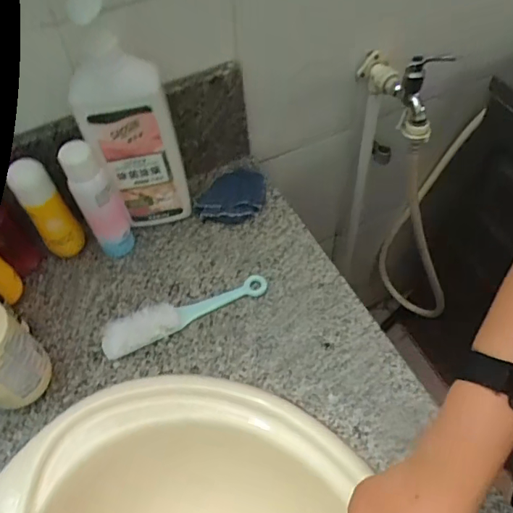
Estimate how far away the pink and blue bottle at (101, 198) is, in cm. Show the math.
Edges: (66, 142), (127, 253)
Real size across the line of sight: about 15.6 cm
Apparent size = sqrt((127 - 66)^2 + (253 - 142)^2) = 127 px
Focal length: about 490 px
Depth = focal length * real size / apparent size = 490 * 15.6 / 127 = 60.2 cm
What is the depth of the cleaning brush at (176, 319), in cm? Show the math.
Edges: (101, 347), (262, 276)
Real size across the line of sight: about 21.3 cm
Apparent size = sqrt((262 - 101)^2 + (347 - 276)^2) = 176 px
Depth = focal length * real size / apparent size = 490 * 21.3 / 176 = 59.3 cm
